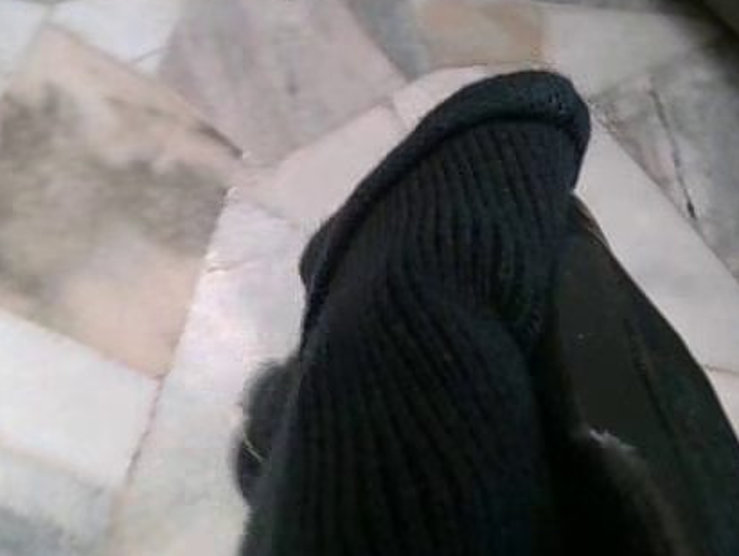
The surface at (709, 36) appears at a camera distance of 1006 mm.
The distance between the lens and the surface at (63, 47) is 871 mm.
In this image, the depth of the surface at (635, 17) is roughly 999 mm.
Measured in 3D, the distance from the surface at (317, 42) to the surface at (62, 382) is 505 mm.
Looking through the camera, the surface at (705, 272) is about 869 mm away.
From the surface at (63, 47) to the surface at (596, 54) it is 681 mm.
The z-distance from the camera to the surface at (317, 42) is 914 mm.
